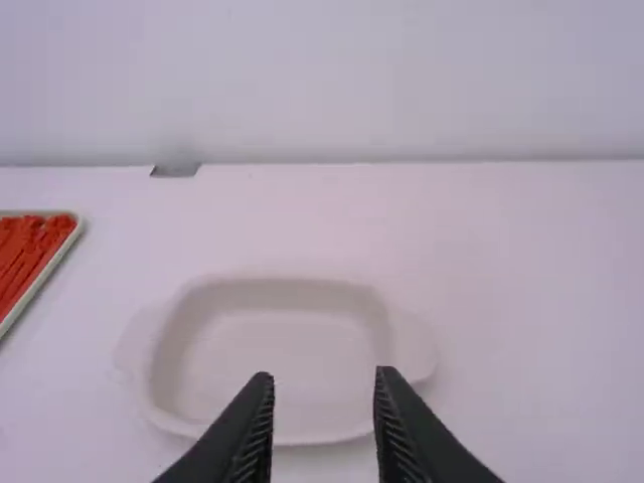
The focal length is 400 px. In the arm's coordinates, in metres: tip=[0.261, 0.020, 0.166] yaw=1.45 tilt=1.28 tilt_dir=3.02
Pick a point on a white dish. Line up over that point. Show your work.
White dish: pixel (272, 343)
Going straight down, the gripper lands: below the image
Gap right in the image ≈ -0.051 m
Gap up in the image ≈ 0.149 m
Image right, in the arm's axes = (cos(yaw), sin(yaw)) = (cos(1.45), sin(1.45)) = (0.121, 0.993)
Image up, in the arm's axes = (-sin(yaw), cos(yaw)) = (-0.993, 0.121)
Move = gap right * image right + gap up * image up = -0.051 * (0.121, 0.993) + 0.149 * (-0.993, 0.121) = (-0.154, -0.033) m
New position = tip + move = (0.261, 0.020) + (-0.154, -0.033) = (0.107, -0.013) m
Length of the move = sqrt((-0.154)^2 + (-0.033)^2) = 0.157 m
Lined up already (within 0.02 m)? 0.157 >= 0.02, so no
